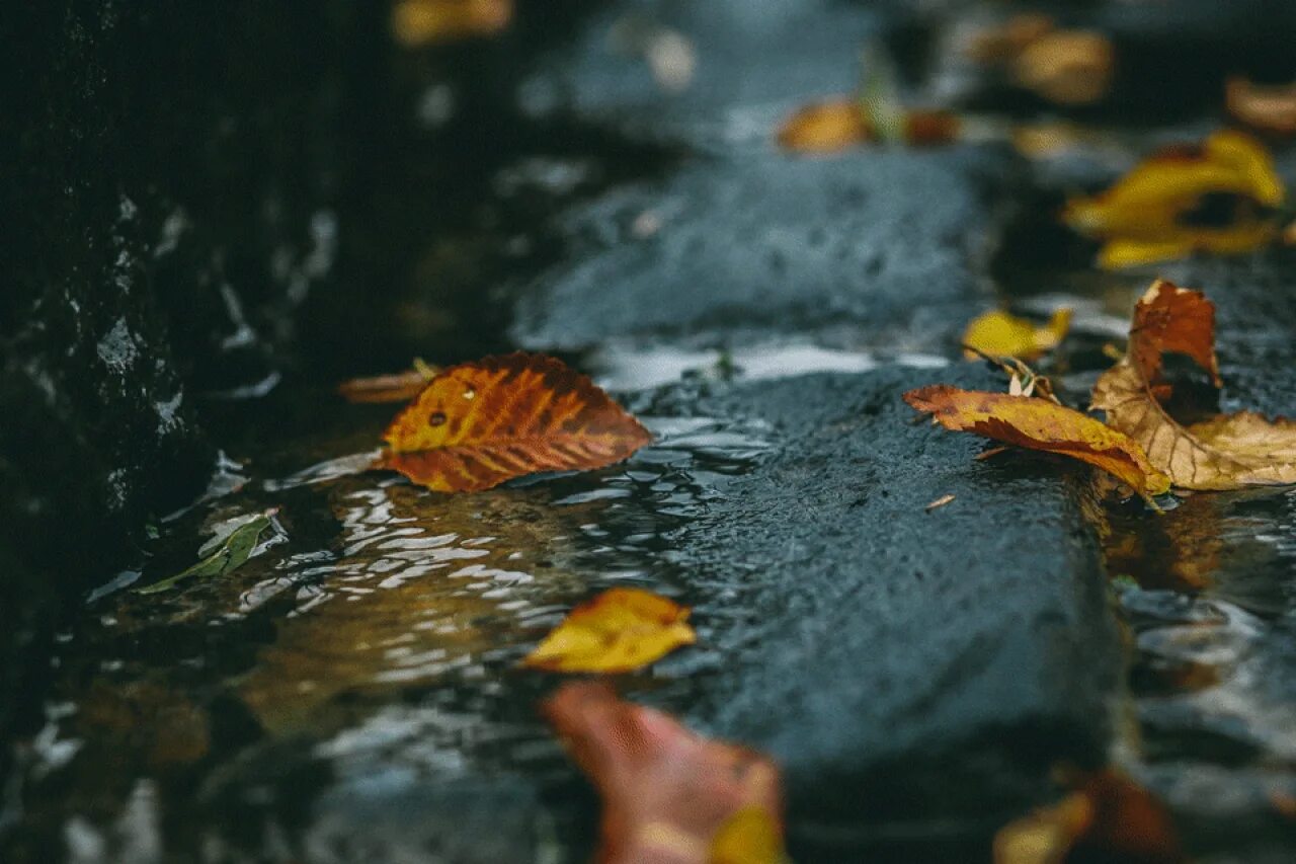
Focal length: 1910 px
**Find the depth of the autumn leaf located at [507, 425]. Measure in centimeters.**
approx. 58 cm

**In this picture, how far from the camera is the wet stone located at [896, 613] in centimeters?**
approx. 47 cm

**From this vantage point, how far off is the point at [1142, 734] in centimeters?**
approx. 45 cm

**How far does the camera sit from the point at [726, 563] in centimeters?**
approx. 52 cm

**Give me the depth of the point at [917, 295]. Measure in centimeters.**
approx. 74 cm

**I'd like the distance from the camera to the point at [942, 554]. Measure in centimeters.**
approx. 49 cm

**Calculate the distance from the wet stone located at [896, 613] to the autumn leaf located at [507, 425]. Measure in centimeters.**
approx. 16 cm

